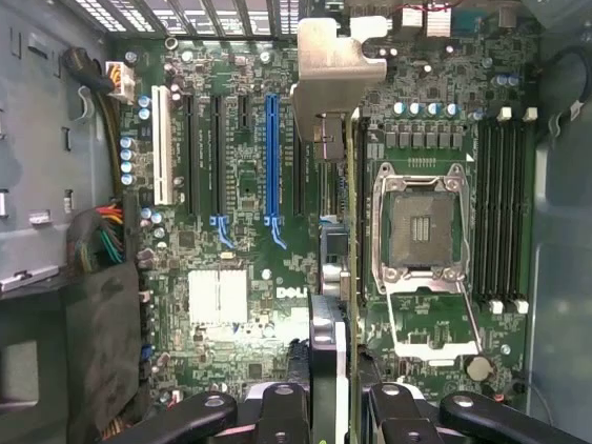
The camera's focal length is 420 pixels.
Find the gpu and give the pixel.
x=328, y=343
So how far away from us is the CPU socket in this picture, in inches? No need to be exact.
around 13 inches
